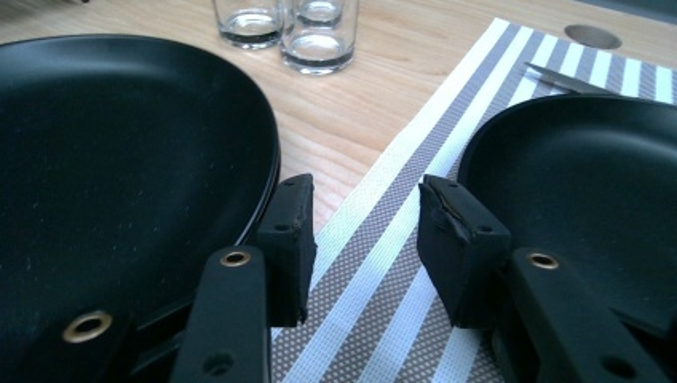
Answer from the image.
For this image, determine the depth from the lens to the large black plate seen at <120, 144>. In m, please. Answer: around 0.174 metres
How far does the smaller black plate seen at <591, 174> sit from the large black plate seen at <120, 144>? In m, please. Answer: around 0.251 metres
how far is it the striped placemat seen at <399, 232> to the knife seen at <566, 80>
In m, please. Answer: around 0.196 metres
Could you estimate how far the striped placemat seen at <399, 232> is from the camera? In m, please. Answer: around 0.169 metres
